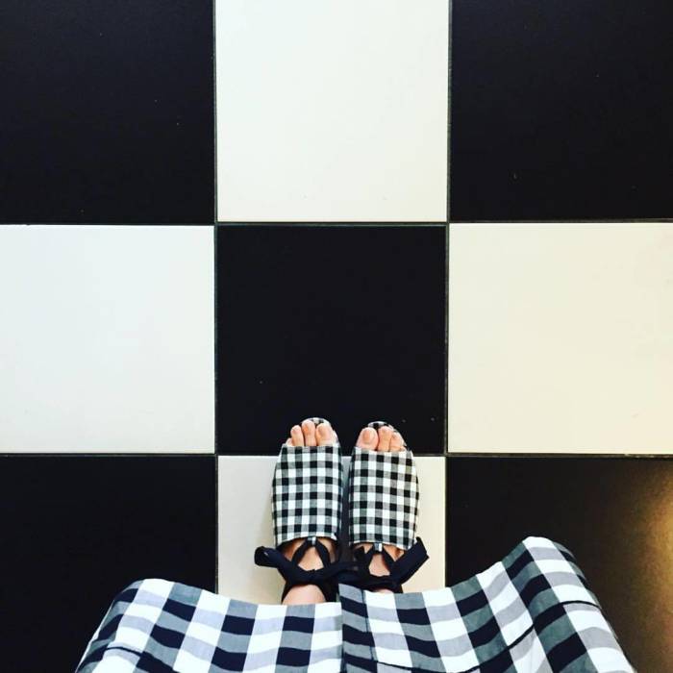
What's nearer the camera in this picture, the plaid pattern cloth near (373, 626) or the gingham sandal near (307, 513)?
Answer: the plaid pattern cloth
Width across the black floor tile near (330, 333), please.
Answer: 29 centimetres
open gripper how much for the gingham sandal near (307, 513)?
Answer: 9 centimetres
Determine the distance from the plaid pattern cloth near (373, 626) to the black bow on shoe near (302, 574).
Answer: 23 centimetres
